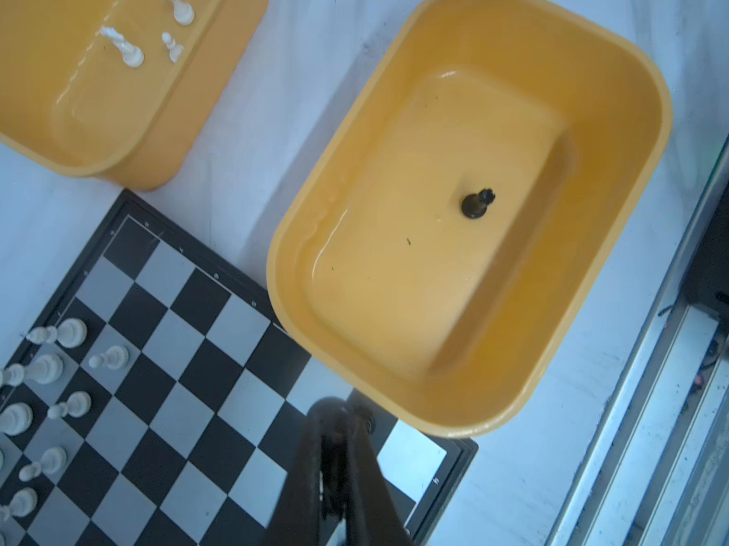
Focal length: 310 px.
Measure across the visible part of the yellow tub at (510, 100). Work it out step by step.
True size ~ 16.3 cm
Edge pixels: (337, 132), (596, 275)
Size in pixels = sqrt((596 - 337)**2 + (275 - 132)**2) = 296 px
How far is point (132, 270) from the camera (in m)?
0.243
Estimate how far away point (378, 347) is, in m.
0.233
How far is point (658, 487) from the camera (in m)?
0.211
